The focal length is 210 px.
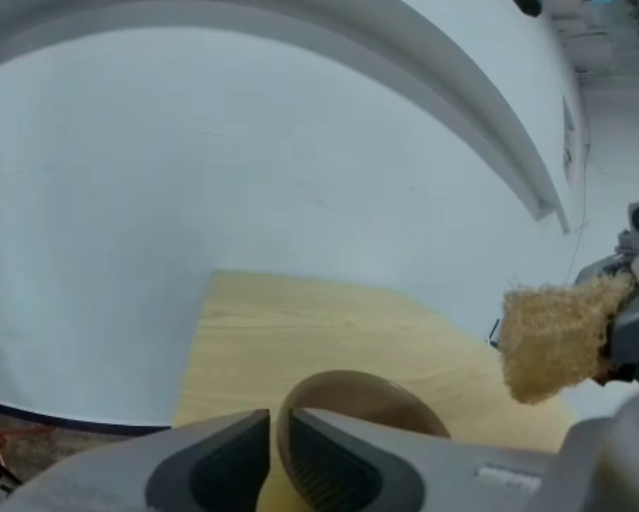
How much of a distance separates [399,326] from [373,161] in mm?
428

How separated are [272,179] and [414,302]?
518 millimetres

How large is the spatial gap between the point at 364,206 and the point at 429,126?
359 mm

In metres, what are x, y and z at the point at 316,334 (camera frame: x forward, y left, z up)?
(0.302, 0.002, -0.116)

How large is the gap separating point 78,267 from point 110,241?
0.396ft

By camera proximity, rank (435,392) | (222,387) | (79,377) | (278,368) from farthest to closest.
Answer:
(79,377) → (435,392) → (278,368) → (222,387)

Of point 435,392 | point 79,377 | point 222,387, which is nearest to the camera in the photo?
point 222,387

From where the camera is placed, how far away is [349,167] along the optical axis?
0.557 metres

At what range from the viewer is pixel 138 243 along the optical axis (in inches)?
15.00

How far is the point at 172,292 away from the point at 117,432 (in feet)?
2.309

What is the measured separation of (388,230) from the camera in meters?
0.661

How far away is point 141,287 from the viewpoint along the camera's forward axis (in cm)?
40.0

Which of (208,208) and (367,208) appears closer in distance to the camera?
(208,208)

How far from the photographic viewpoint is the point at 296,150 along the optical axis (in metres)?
0.492

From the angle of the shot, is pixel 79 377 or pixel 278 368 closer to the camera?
pixel 278 368

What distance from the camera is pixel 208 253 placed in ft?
1.504

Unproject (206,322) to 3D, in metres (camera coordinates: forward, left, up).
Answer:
(0.253, 0.153, -0.088)

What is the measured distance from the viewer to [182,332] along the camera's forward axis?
1.521ft

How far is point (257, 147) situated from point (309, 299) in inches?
13.98

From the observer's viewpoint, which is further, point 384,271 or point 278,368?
point 384,271

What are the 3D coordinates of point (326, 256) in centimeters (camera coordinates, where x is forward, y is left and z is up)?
(59.3, -2.0, 0.0)

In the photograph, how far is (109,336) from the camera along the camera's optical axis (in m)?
0.375

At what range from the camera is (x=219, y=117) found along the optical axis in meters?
0.401
